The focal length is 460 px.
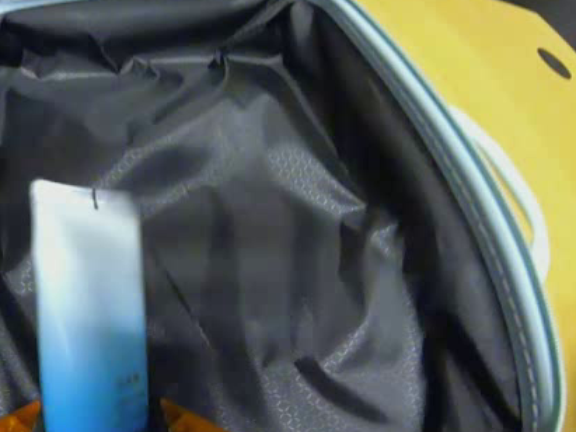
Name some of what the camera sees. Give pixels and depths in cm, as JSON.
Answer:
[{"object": "tube", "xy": [90, 341], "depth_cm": 10.2}, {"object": "open suitcase", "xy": [475, 173], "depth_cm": 19.0}]

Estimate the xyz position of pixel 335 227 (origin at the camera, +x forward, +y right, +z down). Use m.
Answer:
(0.236, 0.025, 0.007)

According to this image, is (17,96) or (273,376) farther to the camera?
(17,96)

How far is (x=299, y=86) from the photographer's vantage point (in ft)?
0.900

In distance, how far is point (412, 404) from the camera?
19.8 cm

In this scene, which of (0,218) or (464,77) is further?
(464,77)

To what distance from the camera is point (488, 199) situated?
184 mm

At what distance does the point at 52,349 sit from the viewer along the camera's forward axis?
0.322ft

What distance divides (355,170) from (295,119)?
49mm

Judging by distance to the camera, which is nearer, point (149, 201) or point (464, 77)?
point (149, 201)

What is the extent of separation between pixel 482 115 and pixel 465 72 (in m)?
0.060

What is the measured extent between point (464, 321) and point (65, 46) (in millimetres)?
270

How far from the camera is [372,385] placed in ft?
0.651

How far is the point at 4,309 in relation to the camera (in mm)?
151

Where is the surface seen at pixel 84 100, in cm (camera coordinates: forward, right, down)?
(22.8, -11.1, -7.7)

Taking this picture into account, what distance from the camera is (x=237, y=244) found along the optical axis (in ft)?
0.702

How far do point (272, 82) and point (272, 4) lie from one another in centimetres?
5.7

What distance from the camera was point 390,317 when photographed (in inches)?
8.45
